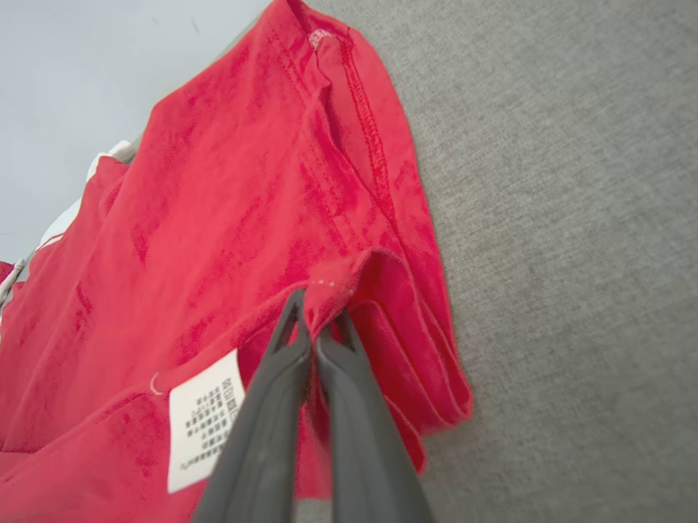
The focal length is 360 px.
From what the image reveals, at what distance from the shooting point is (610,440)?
8.1cm

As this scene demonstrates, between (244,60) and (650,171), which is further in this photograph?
(244,60)

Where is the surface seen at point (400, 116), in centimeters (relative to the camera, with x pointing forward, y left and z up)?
(14.5, -2.0, 5.6)

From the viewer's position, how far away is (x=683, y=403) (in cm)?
7.7

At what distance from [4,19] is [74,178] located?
247 millimetres

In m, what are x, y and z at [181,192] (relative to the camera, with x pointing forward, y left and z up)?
(0.201, 0.096, 0.039)

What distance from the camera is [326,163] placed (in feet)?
0.479

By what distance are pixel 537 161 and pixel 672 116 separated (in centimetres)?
3.3

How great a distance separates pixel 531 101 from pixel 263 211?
0.357 feet

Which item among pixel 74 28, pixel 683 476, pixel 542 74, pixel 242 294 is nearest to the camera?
pixel 683 476

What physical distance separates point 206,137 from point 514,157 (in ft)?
0.525

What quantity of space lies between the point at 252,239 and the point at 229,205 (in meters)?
0.028

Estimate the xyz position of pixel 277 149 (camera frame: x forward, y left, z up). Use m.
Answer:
(0.171, 0.034, 0.053)

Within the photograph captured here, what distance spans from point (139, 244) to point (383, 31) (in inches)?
6.83

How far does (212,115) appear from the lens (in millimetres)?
200

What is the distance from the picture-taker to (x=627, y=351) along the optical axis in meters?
0.085

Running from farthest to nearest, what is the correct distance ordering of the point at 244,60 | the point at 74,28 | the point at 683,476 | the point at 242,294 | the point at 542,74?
1. the point at 74,28
2. the point at 244,60
3. the point at 242,294
4. the point at 542,74
5. the point at 683,476

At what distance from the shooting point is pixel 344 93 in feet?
0.544

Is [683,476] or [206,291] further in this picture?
[206,291]

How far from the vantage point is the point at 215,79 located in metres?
0.200

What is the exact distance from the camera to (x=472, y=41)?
0.471 feet

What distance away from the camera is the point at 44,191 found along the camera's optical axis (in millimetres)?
607

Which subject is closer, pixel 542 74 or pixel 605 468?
pixel 605 468
